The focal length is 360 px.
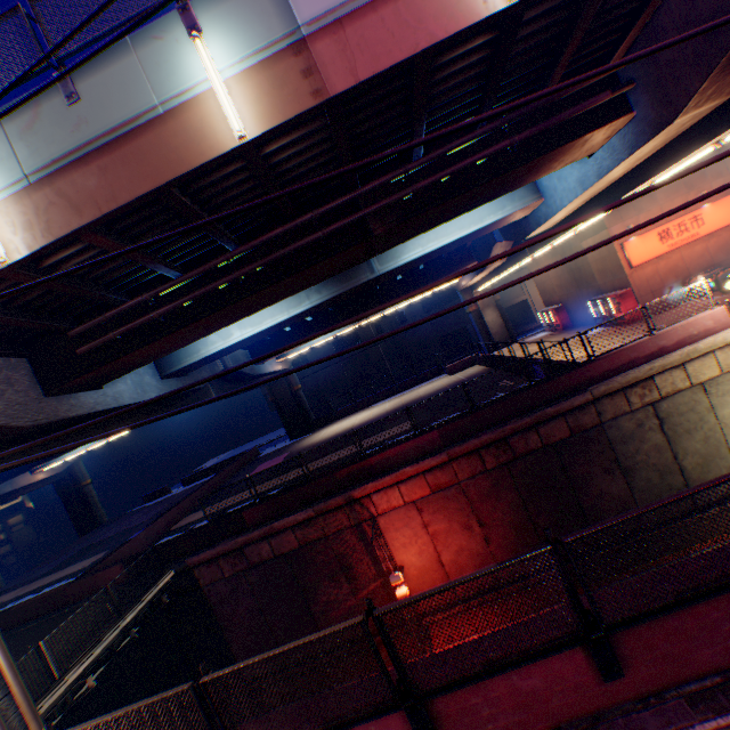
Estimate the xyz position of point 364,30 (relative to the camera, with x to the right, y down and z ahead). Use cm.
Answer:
(-1, -569, 620)

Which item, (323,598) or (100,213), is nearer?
(100,213)

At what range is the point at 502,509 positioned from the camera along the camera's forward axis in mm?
14883

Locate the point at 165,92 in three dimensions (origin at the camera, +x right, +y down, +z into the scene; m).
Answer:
(-3.51, -4.80, 6.44)

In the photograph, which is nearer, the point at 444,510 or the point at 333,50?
the point at 333,50

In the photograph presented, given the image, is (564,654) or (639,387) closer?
(564,654)

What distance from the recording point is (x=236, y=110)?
641 centimetres

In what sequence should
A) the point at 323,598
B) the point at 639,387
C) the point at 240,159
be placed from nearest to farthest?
1. the point at 240,159
2. the point at 639,387
3. the point at 323,598

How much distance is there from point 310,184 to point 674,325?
1727cm

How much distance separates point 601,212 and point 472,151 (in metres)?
8.71

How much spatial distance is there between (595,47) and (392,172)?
5.36m

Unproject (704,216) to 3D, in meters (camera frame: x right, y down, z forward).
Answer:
(19.65, -8.62, 21.14)

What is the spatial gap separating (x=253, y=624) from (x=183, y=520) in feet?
34.0

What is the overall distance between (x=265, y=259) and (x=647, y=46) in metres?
10.0

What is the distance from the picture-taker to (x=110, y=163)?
260 inches

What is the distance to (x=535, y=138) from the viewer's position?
9.36 meters

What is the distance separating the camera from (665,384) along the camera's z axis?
14164 mm

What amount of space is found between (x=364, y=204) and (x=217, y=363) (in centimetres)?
1530

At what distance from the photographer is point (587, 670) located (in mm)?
4324

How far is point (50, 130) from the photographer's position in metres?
6.61

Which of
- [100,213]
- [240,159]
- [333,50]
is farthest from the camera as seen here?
[240,159]

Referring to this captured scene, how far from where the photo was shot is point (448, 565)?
15141 mm

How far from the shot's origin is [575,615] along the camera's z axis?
13.5 feet
